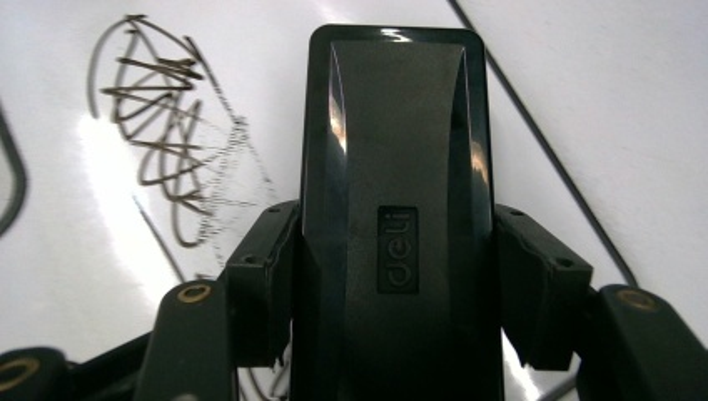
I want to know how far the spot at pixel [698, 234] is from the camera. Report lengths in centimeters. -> 13.5 cm
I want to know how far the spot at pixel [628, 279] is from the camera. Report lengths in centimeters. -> 12.5 cm
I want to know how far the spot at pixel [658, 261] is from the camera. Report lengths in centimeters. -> 13.1 cm
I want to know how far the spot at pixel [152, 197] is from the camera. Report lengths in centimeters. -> 11.4 cm
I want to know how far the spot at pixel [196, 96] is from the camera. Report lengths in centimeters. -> 12.3 cm
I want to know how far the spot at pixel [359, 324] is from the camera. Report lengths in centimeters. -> 7.5 cm
